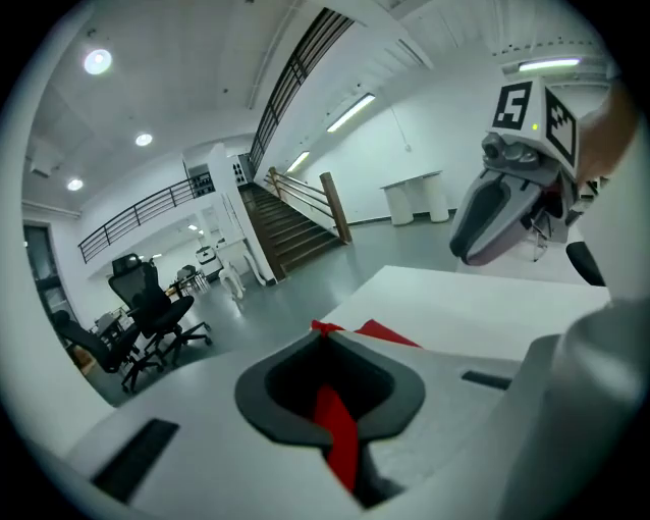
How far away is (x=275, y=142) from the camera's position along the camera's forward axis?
121.22 inches

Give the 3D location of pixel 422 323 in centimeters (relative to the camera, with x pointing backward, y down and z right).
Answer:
(-23.4, 11.2, 17.0)

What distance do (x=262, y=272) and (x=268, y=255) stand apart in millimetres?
285

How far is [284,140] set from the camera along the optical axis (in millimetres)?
3074

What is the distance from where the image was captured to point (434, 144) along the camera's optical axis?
186.2cm

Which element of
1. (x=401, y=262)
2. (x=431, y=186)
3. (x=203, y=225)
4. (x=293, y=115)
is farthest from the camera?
(x=203, y=225)

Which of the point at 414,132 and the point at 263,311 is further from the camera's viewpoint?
the point at 414,132

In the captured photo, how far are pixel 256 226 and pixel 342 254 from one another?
1.294 metres

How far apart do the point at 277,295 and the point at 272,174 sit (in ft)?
12.017

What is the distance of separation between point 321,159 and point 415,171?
2.609 metres

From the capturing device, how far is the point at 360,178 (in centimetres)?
331.0

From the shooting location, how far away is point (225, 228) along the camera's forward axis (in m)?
3.307

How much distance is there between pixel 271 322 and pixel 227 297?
1487mm

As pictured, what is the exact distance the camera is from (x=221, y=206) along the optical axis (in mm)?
3097

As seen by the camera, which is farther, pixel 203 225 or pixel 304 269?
pixel 203 225

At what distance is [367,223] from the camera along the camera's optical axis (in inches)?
144.00

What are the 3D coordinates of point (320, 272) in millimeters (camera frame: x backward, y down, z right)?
(-1981, 165, -59)

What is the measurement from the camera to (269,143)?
316.3 cm

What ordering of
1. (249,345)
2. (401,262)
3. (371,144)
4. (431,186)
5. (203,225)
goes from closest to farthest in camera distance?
1. (249,345)
2. (401,262)
3. (431,186)
4. (371,144)
5. (203,225)

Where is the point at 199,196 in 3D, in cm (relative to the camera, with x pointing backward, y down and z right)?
(-429.2, -223.7, -442.4)

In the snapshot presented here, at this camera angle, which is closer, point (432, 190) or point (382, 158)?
point (432, 190)

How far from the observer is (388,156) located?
2.574 meters

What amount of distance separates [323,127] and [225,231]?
134.85 inches
